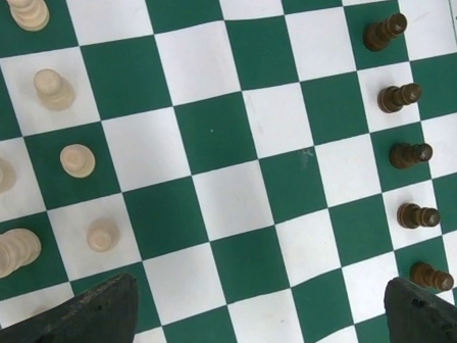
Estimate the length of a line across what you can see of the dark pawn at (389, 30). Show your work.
Real span: about 2.6 cm
Edges: (364, 42), (406, 23)
Apparent span = sqrt((406 - 364)^2 + (42 - 23)^2) = 46 px
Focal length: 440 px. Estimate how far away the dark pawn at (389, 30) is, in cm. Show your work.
Depth = focal length * real span / apparent span = 440 * 2.6 / 46 = 24.9 cm
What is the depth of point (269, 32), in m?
0.242
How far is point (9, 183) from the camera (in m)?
0.207
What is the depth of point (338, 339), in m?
0.269
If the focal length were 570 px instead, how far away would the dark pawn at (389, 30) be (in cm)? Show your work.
Depth = focal length * real span / apparent span = 570 * 2.6 / 46 = 32.2 cm
